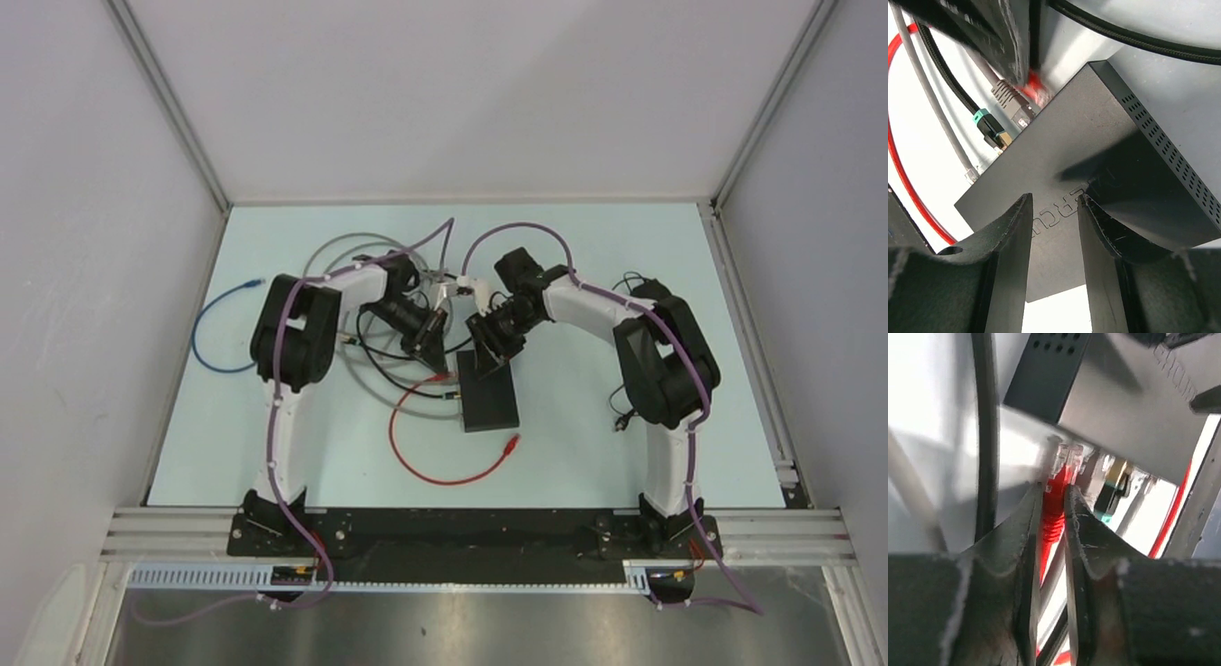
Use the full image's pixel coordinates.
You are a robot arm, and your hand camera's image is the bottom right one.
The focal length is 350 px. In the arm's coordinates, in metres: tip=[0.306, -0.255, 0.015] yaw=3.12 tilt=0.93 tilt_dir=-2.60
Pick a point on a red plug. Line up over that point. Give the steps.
Red plug: at (1054, 491)
Going straight down, the gripper lands at: (1052, 495)
Error right in the image ≈ 0.000 m
Error up in the image ≈ 0.002 m
Image right, in the arm's axes = (cos(yaw), sin(yaw)) = (cos(3.12), sin(3.12)) = (-1.000, 0.022)
Image up, in the arm's axes = (-sin(yaw), cos(yaw)) = (-0.022, -1.000)
Move = error right · image right + error up · image up = 0.000 · (-1.000, 0.022) + 0.002 · (-0.022, -1.000) = (0.000, -0.002) m
Goal = tip + move = (0.306, -0.255) + (0.000, -0.002) = (0.306, -0.257) m
Length of the move = √(0.000² + (-0.002)²) = 0.002 m
Lined up before moving (within 0.02 m)? 0.002 < 0.02, so yes
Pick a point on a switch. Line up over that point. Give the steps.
Switch: at (1126, 387)
Going straight down, the gripper lands at: (1052, 495)
Error right in the image ≈ 0.027 m
Error up in the image ≈ 0.044 m
Image right, in the arm's axes = (cos(yaw), sin(yaw)) = (cos(3.12), sin(3.12)) = (-1.000, 0.022)
Image up, in the arm's axes = (-sin(yaw), cos(yaw)) = (-0.022, -1.000)
Move = error right · image right + error up · image up = 0.027 · (-1.000, 0.022) + 0.044 · (-0.022, -1.000) = (-0.028, -0.043) m
Goal = tip + move = (0.306, -0.255) + (-0.028, -0.043) = (0.278, -0.298) m
Length of the move = √((-0.028)² + (-0.043)²) = 0.051 m
Lined up before moving (within 0.02 m)? 0.051 ≥ 0.02, so no
